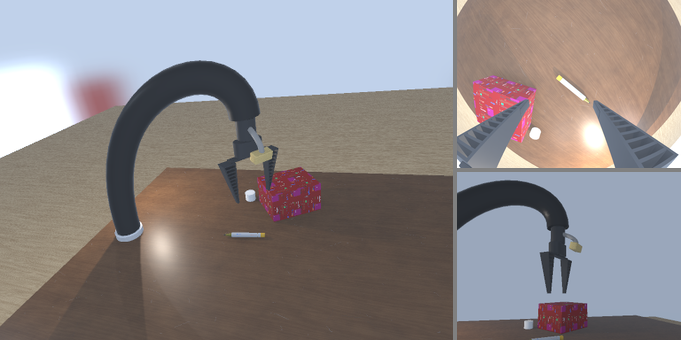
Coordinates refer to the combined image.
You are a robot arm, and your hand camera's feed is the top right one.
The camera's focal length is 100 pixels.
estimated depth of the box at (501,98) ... 8 inches.
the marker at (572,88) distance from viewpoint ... 11 inches.
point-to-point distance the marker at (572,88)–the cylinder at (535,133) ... 8 inches.
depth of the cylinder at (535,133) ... 12 inches.
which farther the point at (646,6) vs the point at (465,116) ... The point at (465,116).
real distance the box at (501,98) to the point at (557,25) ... 9 inches.
